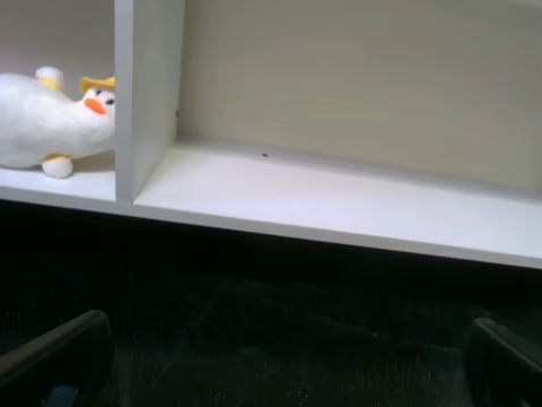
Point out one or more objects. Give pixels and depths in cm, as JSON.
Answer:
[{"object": "white shelf", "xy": [382, 209], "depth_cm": 36.4}, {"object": "upright divider", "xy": [147, 96], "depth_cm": 30.4}, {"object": "white duck", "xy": [36, 119], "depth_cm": 28.5}]

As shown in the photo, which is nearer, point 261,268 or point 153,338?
point 153,338

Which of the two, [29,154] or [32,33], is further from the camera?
[32,33]

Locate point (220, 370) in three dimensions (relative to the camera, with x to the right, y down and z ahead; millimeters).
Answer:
(-37, 124, 275)

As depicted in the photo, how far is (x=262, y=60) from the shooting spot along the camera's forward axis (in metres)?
0.425

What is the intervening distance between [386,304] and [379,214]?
0.091m

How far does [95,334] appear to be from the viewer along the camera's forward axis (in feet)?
0.300

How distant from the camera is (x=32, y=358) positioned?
0.071m

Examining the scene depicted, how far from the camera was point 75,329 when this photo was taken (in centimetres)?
8.4

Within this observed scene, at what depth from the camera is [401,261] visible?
0.425 meters

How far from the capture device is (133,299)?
12.69 inches

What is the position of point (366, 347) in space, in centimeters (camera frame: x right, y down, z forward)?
(8.2, 12.4, 31.1)

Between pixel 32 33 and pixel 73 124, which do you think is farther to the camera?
pixel 32 33

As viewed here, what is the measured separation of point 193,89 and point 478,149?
0.374m

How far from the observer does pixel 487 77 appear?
433 mm

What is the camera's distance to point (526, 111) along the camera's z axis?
45.2 centimetres

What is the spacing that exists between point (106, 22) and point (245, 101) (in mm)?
169

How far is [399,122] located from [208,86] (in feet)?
0.785
